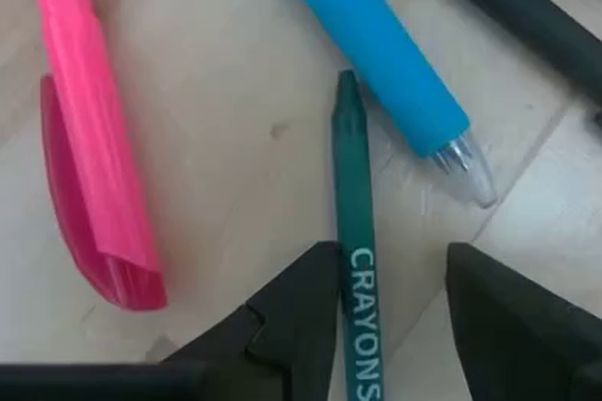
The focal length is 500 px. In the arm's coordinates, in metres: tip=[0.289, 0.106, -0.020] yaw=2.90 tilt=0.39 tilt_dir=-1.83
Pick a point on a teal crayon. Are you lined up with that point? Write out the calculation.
Teal crayon: at (355, 225)
Spot straight below the gripper: (393, 261)
Error right in the picture ≈ -0.008 m
Error up in the picture ≈ 0.008 m
Picture right, in the arm's axes = (cos(yaw), sin(yaw)) = (cos(2.90), sin(2.90)) = (-0.971, 0.239)
Picture up, in the arm's axes = (-sin(yaw), cos(yaw)) = (-0.239, -0.971)
Move = error right × picture right + error up × picture up = -0.008 × (-0.971, 0.239) + 0.008 × (-0.239, -0.971) = (0.006, -0.010) m
New position = tip + move = (0.289, 0.106) + (0.006, -0.010) = (0.295, 0.096) m
Distance to move = √(0.006² + (-0.010)²) = 0.012 m
Lined up (within 0.02 m)? 0.012 < 0.02, so yes
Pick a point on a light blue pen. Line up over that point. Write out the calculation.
Light blue pen: at (352, 2)
Spot straight below the gripper: (393, 261)
Error right in the picture ≈ -0.009 m
Error up in the picture ≈ 0.051 m
Picture right, in the arm's axes = (cos(yaw), sin(yaw)) = (cos(2.90), sin(2.90)) = (-0.971, 0.239)
Picture up, in the arm's axes = (-sin(yaw), cos(yaw)) = (-0.239, -0.971)
Move = error right × picture right + error up × picture up = -0.009 × (-0.971, 0.239) + 0.051 × (-0.239, -0.971) = (-0.003, -0.052) m
New position = tip + move = (0.289, 0.106) + (-0.003, -0.052) = (0.286, 0.054) m
Distance to move = √((-0.003)² + (-0.052)²) = 0.052 m
Lined up before moving (within 0.02 m)? 0.052 ≥ 0.02, so no
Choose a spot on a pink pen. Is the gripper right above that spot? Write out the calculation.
Pink pen: at (82, 126)
Spot straight below the gripper: (393, 261)
Error right in the picture ≈ -0.060 m
Error up in the picture ≈ 0.027 m
Picture right, in the arm's axes = (cos(yaw), sin(yaw)) = (cos(2.90), sin(2.90)) = (-0.971, 0.239)
Picture up, in the arm's axes = (-sin(yaw), cos(yaw)) = (-0.239, -0.971)
Move = error right × picture right + error up × picture up = -0.060 × (-0.971, 0.239) + 0.027 × (-0.239, -0.971) = (0.052, -0.041) m
New position = tip + move = (0.289, 0.106) + (0.052, -0.041) = (0.341, 0.065) m
Distance to move = √(0.052² + (-0.041)²) = 0.066 m
Lined up (within 0.02 m)? 0.066 ≥ 0.02, so no
